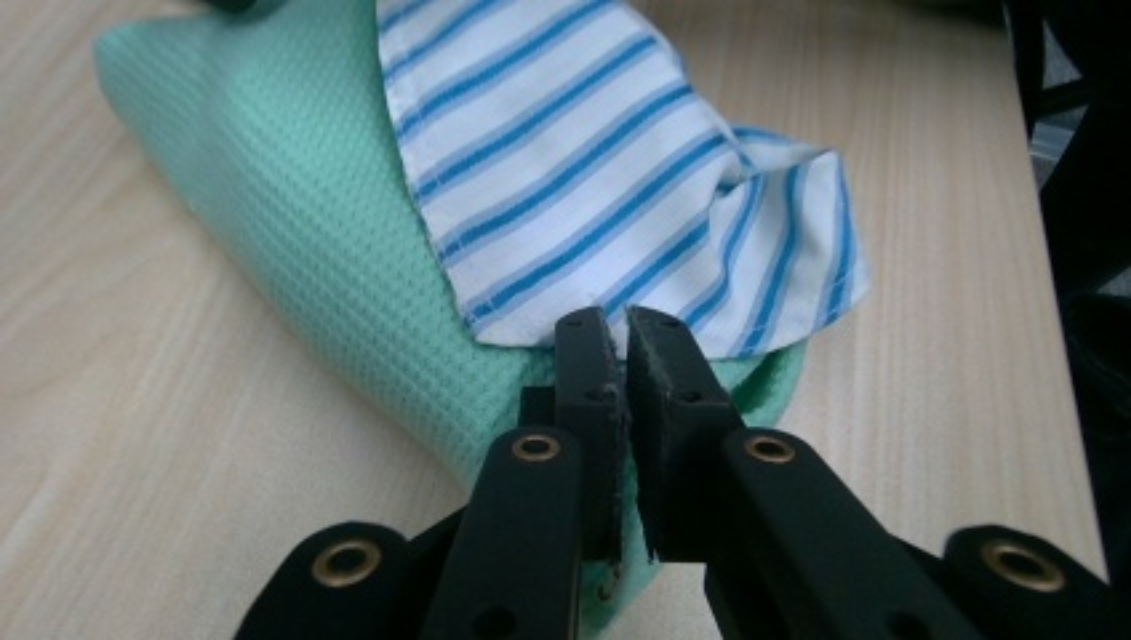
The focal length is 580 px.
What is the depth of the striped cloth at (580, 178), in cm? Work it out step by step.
Real size ~ 8.4 cm
Edges: (406, 178), (841, 178)
Size in the image = 841 - 406 = 435 px
Depth = focal length * real size / size in the image = 580 * 8.4 / 435 = 11.2 cm
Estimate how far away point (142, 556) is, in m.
0.11
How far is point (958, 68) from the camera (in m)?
0.21
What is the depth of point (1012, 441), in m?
0.14
